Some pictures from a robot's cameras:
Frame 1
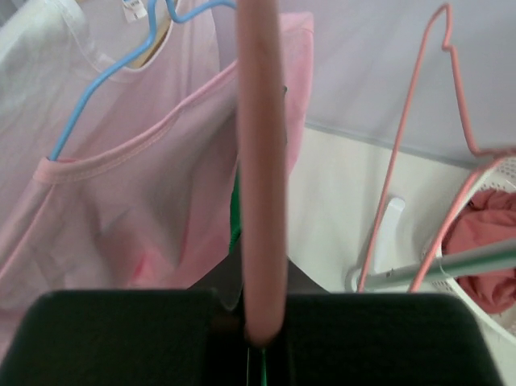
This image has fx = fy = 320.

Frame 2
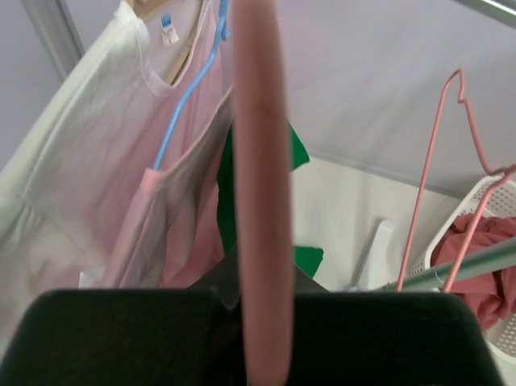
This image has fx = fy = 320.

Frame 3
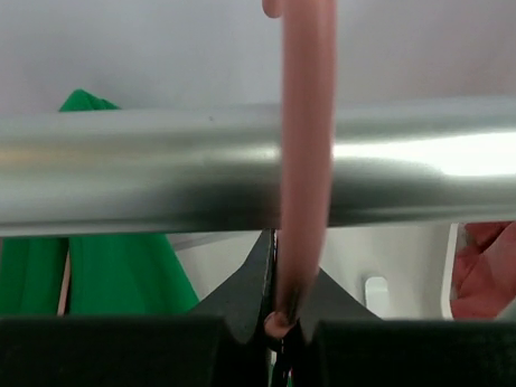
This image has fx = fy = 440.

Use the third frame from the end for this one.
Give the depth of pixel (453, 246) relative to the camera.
535mm
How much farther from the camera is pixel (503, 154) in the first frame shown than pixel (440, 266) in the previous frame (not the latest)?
279mm
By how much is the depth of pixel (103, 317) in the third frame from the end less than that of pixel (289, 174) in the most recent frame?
35mm
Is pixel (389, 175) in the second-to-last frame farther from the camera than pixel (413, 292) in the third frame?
yes
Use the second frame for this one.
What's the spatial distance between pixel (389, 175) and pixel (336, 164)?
133mm
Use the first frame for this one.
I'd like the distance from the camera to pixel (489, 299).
539mm
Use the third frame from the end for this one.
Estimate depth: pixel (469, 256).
290mm
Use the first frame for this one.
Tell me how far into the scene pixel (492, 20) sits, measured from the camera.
404mm
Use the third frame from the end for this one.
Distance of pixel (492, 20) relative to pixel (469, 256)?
323mm
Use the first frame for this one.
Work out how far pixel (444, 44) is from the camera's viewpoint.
443mm
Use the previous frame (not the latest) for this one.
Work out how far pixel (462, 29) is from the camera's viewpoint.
429mm
